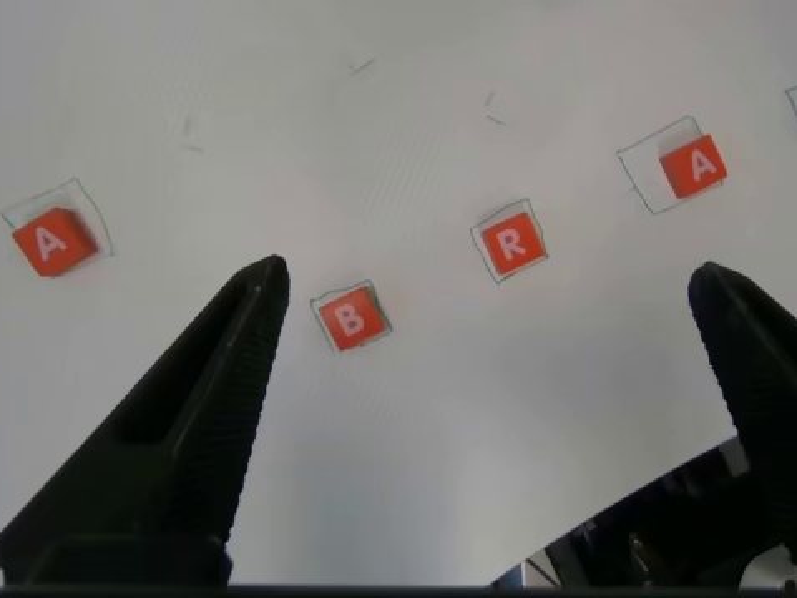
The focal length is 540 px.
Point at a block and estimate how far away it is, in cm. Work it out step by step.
Position in the image: (52, 240)
Edges: (39, 217), (72, 269)
Apparent span = sqrt((72 - 39)^2 + (269 - 217)^2) = 62 px
Real span ≈ 3.4 cm
Distance = focal length * real span / apparent span = 540 * 3.4 / 62 = 29.6 cm
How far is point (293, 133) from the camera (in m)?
0.326
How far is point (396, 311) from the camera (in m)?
0.336
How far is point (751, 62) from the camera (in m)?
0.345
